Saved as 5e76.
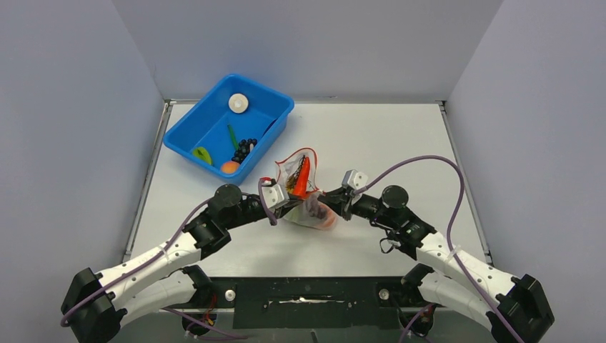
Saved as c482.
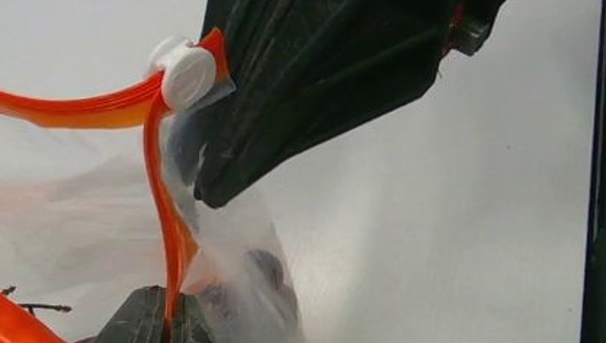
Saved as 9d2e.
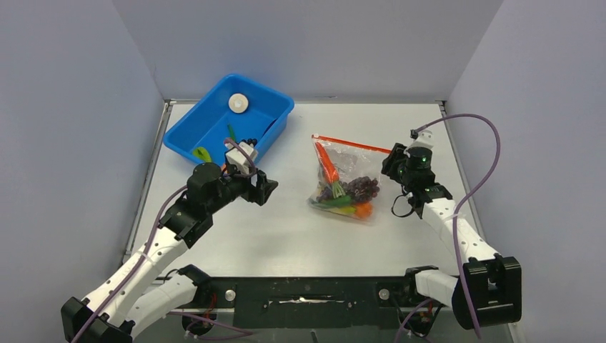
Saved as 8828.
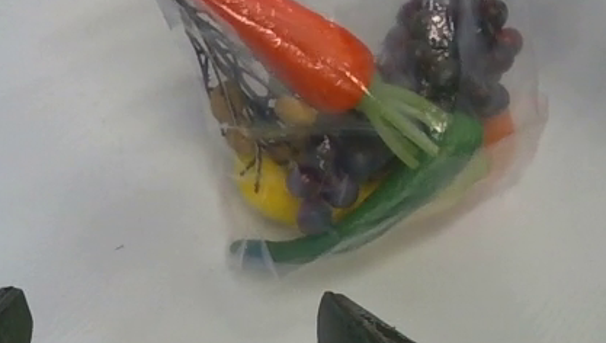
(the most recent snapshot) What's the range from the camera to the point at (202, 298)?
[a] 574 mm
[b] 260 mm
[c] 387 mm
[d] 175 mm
c
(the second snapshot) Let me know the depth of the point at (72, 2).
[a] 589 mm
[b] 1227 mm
a
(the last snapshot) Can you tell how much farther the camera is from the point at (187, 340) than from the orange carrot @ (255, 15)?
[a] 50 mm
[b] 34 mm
a
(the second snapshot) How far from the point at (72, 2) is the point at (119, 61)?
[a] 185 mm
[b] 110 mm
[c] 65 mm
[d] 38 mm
b
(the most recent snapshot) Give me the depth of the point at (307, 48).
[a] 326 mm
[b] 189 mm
a
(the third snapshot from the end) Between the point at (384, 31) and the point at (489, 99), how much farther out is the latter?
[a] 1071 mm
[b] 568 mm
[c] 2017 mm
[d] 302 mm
d
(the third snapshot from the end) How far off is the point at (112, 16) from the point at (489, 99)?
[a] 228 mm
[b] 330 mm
b
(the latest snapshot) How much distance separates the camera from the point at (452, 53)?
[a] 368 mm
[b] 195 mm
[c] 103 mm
a
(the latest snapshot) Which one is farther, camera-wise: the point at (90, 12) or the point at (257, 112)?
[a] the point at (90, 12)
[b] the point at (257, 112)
a
